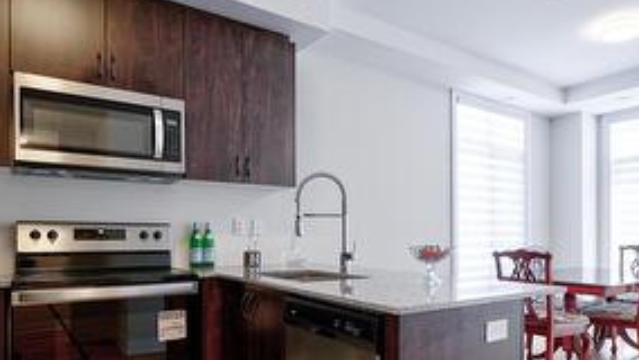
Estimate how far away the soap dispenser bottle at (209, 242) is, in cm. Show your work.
Opposite edges: (209, 222), (208, 267)
Actual size ≈ 29.1 cm
Size in the image = sqrt((209 - 208)^2 + (267 - 222)^2) = 45 px
Focal length ≈ 460 px
Depth = focal length * actual size / size in the image = 460 * 29.1 / 45 = 297.5 cm
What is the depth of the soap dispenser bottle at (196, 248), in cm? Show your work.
Opposite edges: (195, 222), (196, 267)
Actual size ≈ 28.7 cm
Size in the image = sqrt((196 - 195)^2 + (267 - 222)^2) = 45 px
Depth = focal length * actual size / size in the image = 460 * 28.7 / 45 = 293.4 cm
